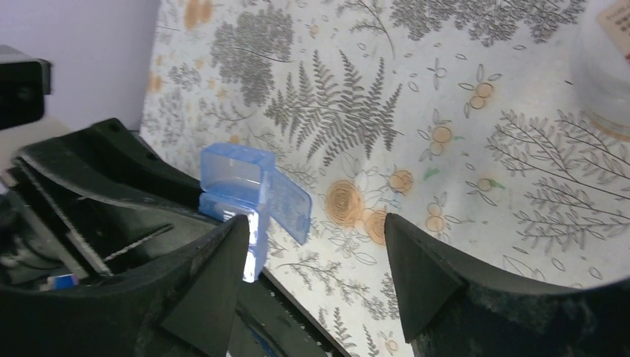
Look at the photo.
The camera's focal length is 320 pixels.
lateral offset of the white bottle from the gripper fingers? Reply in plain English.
For the fingers to line up with the white bottle, the hand should shift 0.14 m right.
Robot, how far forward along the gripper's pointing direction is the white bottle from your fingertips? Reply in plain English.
Only counting the approach direction, the white bottle is forward of the fingertip plane by 0.07 m.
